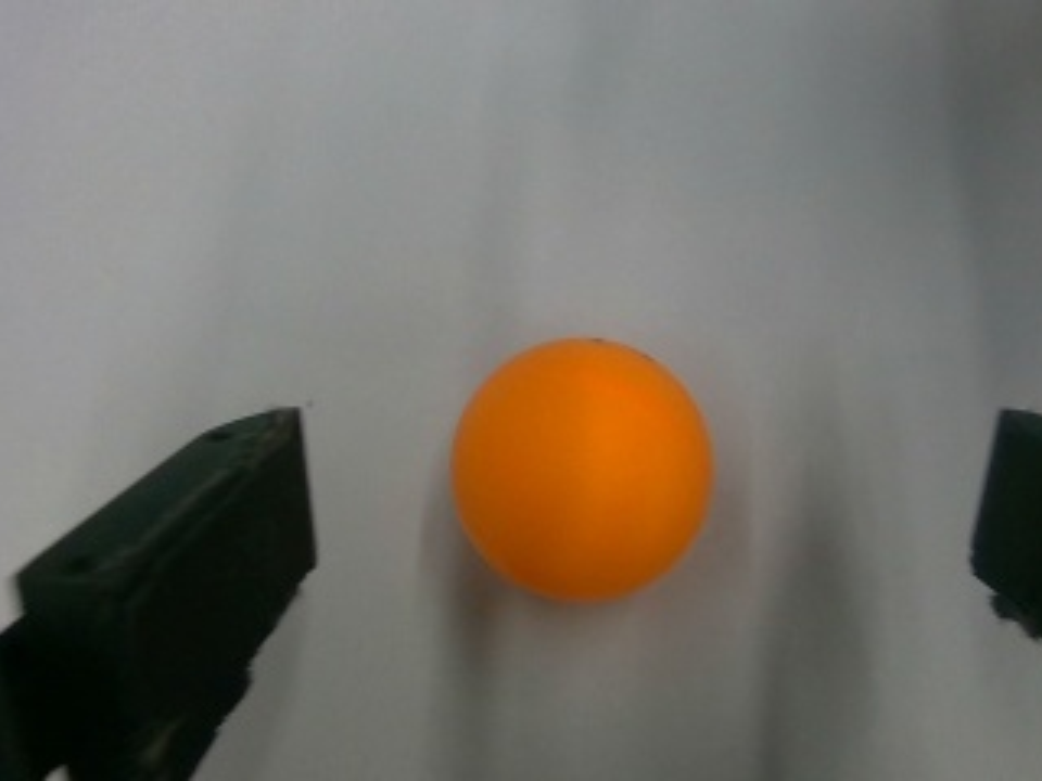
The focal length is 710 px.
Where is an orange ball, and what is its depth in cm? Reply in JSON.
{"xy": [584, 470], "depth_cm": 9.6}
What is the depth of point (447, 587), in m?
0.130
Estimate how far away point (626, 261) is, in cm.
14.5
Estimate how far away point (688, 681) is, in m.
0.122
